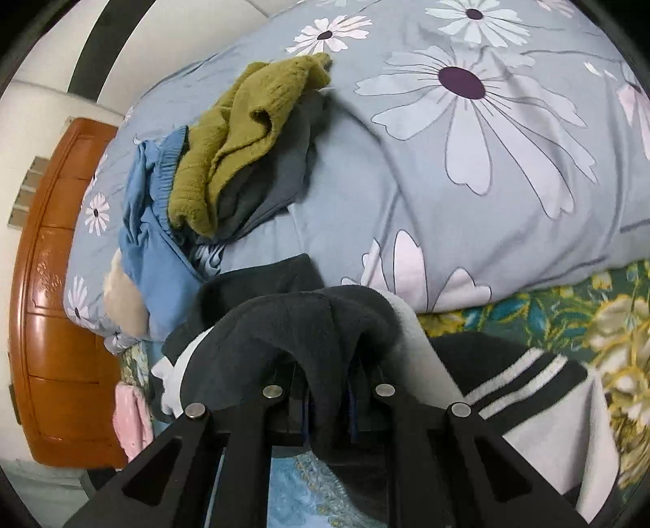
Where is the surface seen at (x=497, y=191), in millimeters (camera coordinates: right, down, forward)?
(108, -54, 122)

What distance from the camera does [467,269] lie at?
144 millimetres

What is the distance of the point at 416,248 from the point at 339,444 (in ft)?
0.425

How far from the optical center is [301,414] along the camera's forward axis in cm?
6.8

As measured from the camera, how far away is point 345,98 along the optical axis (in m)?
0.185

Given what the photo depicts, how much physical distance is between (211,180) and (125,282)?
15.12 inches

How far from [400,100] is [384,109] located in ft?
0.054

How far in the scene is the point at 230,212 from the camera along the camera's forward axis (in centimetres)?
23.9

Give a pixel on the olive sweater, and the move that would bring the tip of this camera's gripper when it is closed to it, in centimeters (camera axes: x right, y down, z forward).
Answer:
(244, 134), offset (-7.4, -16.6, 6.2)

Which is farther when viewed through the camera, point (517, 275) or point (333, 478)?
point (333, 478)

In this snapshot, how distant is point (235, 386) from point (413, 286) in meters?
0.133

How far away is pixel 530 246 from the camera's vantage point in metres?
0.115

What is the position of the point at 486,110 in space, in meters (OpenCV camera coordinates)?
(0.116, -0.120, 0.121)

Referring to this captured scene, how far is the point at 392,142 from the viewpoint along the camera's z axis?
16.1cm

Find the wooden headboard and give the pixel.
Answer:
(53, 305)

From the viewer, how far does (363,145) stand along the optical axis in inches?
7.20

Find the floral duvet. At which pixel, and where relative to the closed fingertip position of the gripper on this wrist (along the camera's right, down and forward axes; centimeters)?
[467,183], offset (9.0, -9.7, 0.4)

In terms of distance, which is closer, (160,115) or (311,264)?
(311,264)

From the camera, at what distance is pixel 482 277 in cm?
14.1

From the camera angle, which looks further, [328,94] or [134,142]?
[134,142]

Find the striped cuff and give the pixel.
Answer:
(520, 378)
